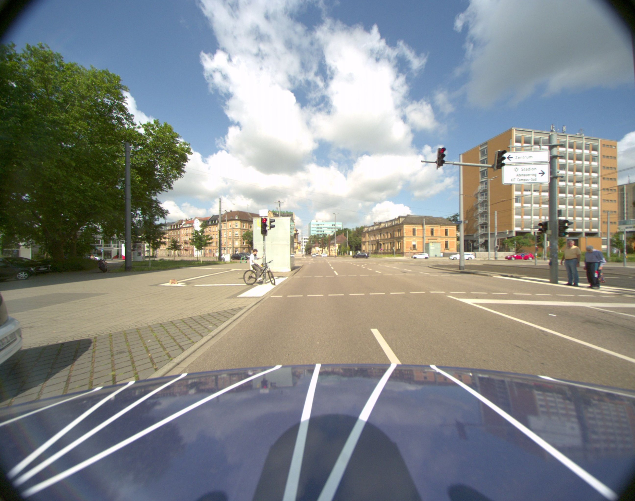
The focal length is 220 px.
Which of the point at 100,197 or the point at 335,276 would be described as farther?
the point at 100,197

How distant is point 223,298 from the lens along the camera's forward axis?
332 inches

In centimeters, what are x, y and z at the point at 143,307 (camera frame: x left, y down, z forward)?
(573, 177, 730)

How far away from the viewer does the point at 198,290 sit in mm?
10383

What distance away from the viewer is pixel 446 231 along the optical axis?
248 feet

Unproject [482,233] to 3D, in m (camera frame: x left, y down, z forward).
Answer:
(-53.61, -6.48, 73.07)

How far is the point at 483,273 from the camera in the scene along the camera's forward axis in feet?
52.5

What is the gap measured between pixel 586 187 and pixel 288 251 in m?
107

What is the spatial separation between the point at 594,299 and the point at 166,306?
1442 centimetres

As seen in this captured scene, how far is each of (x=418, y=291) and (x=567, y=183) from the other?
100.0 metres

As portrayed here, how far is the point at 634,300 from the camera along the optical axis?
292 inches

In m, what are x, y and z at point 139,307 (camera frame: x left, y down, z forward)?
(5.86, 1.78, 7.28)

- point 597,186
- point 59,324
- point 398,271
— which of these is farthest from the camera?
point 597,186

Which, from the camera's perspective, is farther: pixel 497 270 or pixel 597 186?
pixel 597 186

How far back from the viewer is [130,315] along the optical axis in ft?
20.7

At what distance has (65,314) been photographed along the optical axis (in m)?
6.44

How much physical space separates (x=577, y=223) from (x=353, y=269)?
3752 inches

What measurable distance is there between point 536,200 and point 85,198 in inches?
3896

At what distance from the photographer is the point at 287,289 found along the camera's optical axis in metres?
10.2

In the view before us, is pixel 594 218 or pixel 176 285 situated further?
pixel 594 218

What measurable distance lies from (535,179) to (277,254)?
1502cm

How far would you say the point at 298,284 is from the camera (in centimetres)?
1129

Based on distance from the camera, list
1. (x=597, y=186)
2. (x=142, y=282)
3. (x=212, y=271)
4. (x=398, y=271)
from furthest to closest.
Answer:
(x=597, y=186), (x=212, y=271), (x=398, y=271), (x=142, y=282)
